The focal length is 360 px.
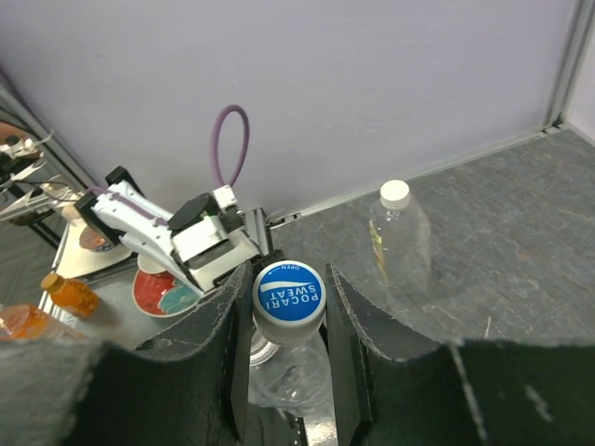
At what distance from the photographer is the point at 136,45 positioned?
59.1cm

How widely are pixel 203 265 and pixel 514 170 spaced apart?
72.0 centimetres

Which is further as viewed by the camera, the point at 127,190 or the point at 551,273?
the point at 551,273

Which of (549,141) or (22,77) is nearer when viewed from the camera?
(22,77)

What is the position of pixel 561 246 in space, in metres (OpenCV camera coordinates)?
(0.462, 0.040, 0.624)

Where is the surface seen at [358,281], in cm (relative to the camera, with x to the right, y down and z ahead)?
(11.9, 10.9, 69.2)

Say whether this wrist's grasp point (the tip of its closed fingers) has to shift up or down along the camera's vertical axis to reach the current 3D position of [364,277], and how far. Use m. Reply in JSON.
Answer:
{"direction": "down", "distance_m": 0.082}

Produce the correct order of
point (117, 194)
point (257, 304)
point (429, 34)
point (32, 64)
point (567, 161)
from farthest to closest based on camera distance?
point (567, 161)
point (429, 34)
point (32, 64)
point (117, 194)
point (257, 304)

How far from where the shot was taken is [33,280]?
7.396 ft

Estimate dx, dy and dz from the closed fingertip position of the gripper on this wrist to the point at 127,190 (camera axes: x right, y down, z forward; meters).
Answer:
(-0.251, -0.071, 0.396)

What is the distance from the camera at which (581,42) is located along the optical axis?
27.87 inches

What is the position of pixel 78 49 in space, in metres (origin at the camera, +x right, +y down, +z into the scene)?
(-0.351, -0.281, 0.581)

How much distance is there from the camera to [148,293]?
2.581 feet

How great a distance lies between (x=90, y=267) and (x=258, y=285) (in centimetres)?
89.5

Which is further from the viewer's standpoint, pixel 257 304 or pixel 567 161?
pixel 567 161

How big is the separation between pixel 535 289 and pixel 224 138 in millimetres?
629

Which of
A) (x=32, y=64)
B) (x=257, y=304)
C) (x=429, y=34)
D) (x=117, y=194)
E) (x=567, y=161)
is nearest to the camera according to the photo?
(x=257, y=304)

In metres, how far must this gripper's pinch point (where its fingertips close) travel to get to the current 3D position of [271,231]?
0.702

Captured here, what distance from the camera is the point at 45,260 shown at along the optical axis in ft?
7.696

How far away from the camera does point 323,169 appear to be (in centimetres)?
84.8

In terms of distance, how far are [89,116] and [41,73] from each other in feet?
0.309

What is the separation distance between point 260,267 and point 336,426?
228 mm

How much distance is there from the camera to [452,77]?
738 millimetres

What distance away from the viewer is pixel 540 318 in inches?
22.05

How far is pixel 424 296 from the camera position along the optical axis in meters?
0.635

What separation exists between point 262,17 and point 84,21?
0.277m

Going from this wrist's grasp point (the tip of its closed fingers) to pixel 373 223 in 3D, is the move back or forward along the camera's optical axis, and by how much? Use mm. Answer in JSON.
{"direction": "forward", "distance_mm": 403}
